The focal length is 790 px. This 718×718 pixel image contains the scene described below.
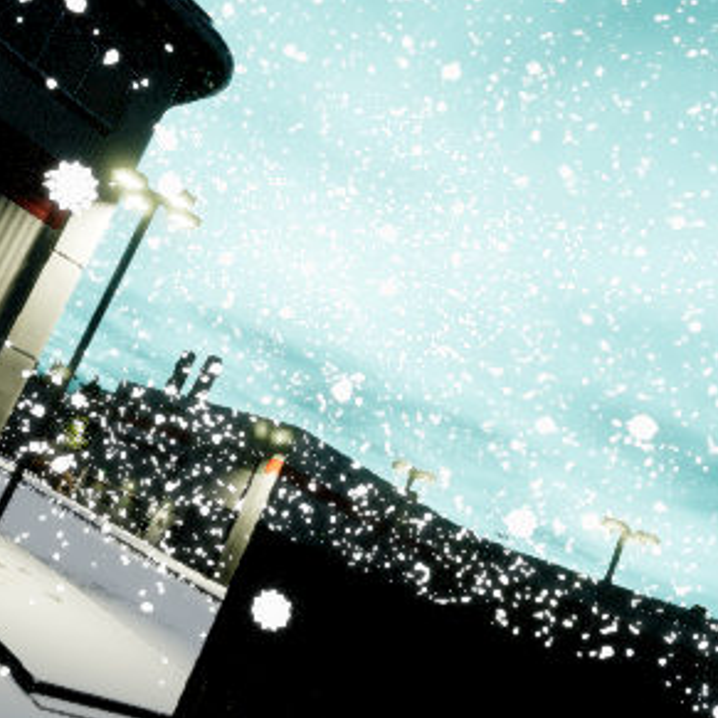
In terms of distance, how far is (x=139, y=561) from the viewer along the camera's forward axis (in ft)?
132

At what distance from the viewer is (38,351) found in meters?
17.8

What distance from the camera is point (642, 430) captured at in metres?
4.55

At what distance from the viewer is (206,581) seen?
4493cm

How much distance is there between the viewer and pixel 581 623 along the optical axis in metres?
46.5

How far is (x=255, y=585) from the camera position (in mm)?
7529

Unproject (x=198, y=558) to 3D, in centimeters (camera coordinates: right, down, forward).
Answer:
(-1085, 1318, 5067)

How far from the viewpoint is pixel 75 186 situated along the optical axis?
2.02m

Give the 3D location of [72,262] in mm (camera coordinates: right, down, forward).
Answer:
(-7041, -2341, 18260)

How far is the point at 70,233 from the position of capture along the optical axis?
18108 millimetres

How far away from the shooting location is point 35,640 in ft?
43.1
